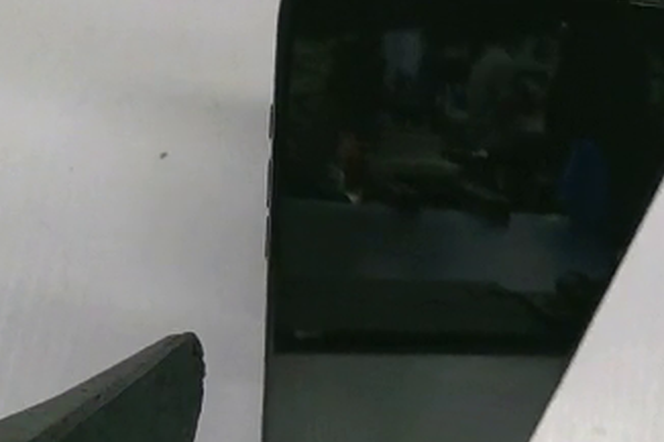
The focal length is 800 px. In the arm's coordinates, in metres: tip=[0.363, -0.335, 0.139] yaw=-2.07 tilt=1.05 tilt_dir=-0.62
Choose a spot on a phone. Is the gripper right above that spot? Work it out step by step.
Phone: at (481, 106)
Where the gripper would land: (418, 357)
Gap right in the picture ≈ 0.002 m
Gap up in the picture ≈ 0.040 m
Picture right, in the arm's axes = (cos(yaw), sin(yaw)) = (cos(-2.07), sin(-2.07)) = (-0.479, -0.878)
Picture up, in the arm's axes = (-sin(yaw), cos(yaw)) = (0.878, -0.479)
Move = gap right · picture right + gap up · picture up = 0.002 · (-0.479, -0.878) + 0.040 · (0.878, -0.479) = (0.034, -0.021) m
New position = tip + move = (0.363, -0.335) + (0.034, -0.021) = (0.397, -0.356) m
Length of the move = √(0.034² + (-0.021)²) = 0.040 m
Lined up (within 0.02 m)? 0.040 ≥ 0.02, so no
